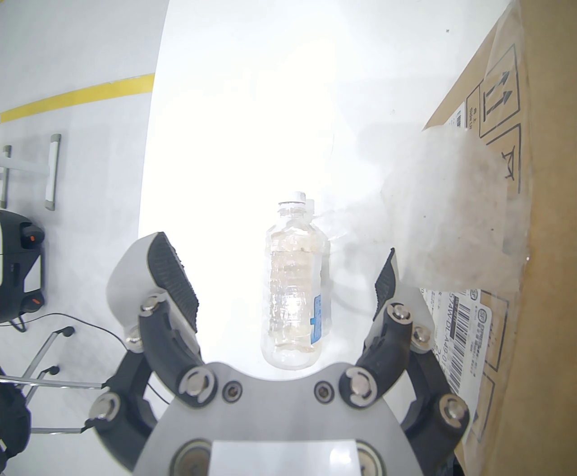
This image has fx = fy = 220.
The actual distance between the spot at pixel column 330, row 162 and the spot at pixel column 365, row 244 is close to 103mm.
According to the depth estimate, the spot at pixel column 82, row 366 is 1203mm from the camera.
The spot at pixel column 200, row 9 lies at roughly 290mm from the camera.
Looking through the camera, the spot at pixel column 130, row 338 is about 79mm away.
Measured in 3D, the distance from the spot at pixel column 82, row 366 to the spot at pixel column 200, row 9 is 1792mm.
